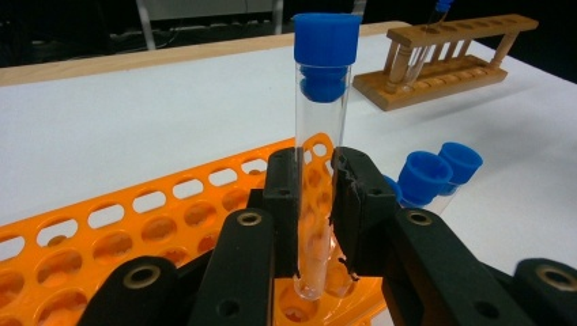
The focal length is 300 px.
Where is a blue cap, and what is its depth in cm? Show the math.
Pixel: (425, 174)
Opposite edges: (405, 167), (438, 192)
Apparent span = √((438 − 405)² + (192 − 167)²) = 41 px
Physical span ≈ 1.5 cm
Distance = focal length × physical span / apparent span = 300 × 1.5 / 41 = 11.0 cm
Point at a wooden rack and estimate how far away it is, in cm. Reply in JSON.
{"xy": [453, 74], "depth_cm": 41.5}
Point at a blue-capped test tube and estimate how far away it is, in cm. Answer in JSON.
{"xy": [325, 30], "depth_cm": 5.8}
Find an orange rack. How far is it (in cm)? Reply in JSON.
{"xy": [159, 218], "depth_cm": 16.2}
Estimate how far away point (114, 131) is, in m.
0.29
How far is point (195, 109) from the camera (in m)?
0.32
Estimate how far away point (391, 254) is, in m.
0.07
